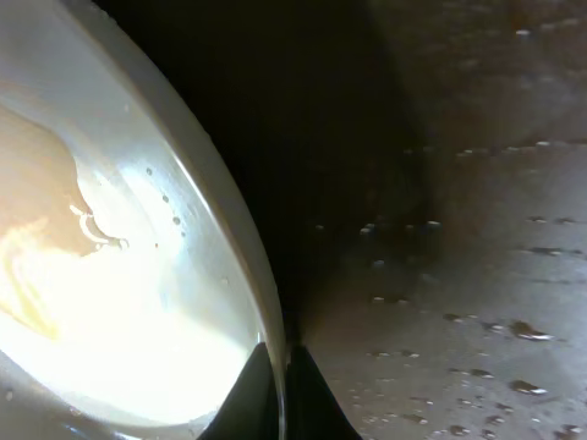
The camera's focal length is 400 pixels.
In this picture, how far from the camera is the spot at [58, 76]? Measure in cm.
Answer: That's 8.4 cm.
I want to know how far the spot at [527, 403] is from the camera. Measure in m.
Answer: About 0.084 m from the camera.
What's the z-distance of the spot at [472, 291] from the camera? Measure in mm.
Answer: 78 mm from the camera.
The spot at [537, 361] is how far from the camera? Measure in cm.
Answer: About 7.9 cm from the camera.
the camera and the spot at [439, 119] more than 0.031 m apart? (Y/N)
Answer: Y.
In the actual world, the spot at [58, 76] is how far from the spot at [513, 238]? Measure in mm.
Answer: It comes to 97 mm.
